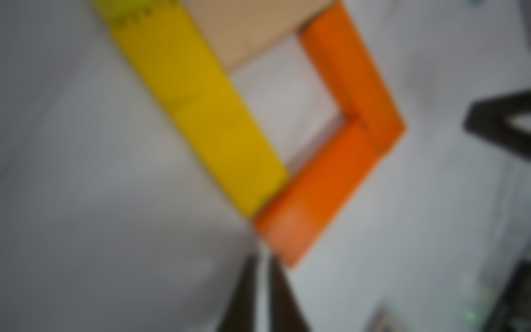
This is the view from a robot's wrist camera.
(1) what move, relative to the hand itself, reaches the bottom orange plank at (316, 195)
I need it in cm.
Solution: 2.8 centimeters right / 2.8 centimeters up / 1.9 centimeters forward
